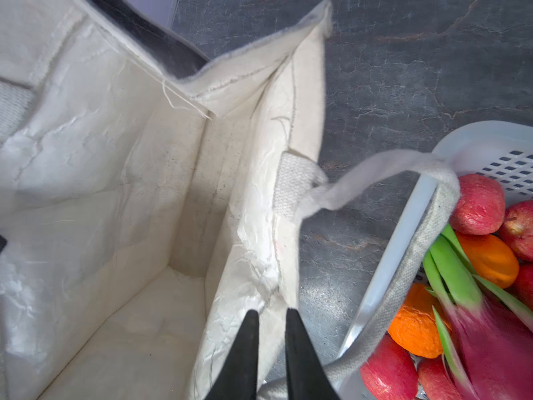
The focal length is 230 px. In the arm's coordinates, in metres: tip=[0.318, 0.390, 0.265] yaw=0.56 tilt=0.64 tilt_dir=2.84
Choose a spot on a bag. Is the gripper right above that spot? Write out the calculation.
Bag: pixel (132, 155)
Where the gripper would land: (345, 233)
Offset right in the image ≈ -0.190 m
Offset up in the image ≈ 0.091 m
Image right, in the arm's axes = (cos(yaw), sin(yaw)) = (cos(0.56), sin(0.56)) = (0.847, 0.531)
Image up, in the arm's axes = (-sin(yaw), cos(yaw)) = (-0.531, 0.847)
Move = offset right * image right + offset up * image up = -0.190 * (0.847, 0.531) + 0.091 * (-0.531, 0.847) = (-0.209, -0.024) m
Goal = tip + move = (0.318, 0.390) + (-0.209, -0.024) = (0.109, 0.366) m
Distance to move = sqrt((-0.209)^2 + (-0.024)^2) = 0.210 m
Lined up (within 0.02 m)? 0.210 >= 0.02, so no
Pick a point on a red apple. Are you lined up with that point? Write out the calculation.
Red apple: pixel (478, 214)
Where the gripper would land: (345, 233)
Offset right in the image ≈ 0.128 m
Offset up in the image ≈ 0.032 m
Image right, in the arm's axes = (cos(yaw), sin(yaw)) = (cos(0.56), sin(0.56)) = (0.847, 0.531)
Image up, in the arm's axes = (-sin(yaw), cos(yaw)) = (-0.531, 0.847)
Move = offset right * image right + offset up * image up = 0.128 * (0.847, 0.531) + 0.032 * (-0.531, 0.847) = (0.091, 0.095) m
Goal = tip + move = (0.318, 0.390) + (0.091, 0.095) = (0.409, 0.485) m
Distance to move = sqrt(0.091^2 + 0.095^2) = 0.132 m
Lined up (within 0.02 m)? 0.132 >= 0.02, so no
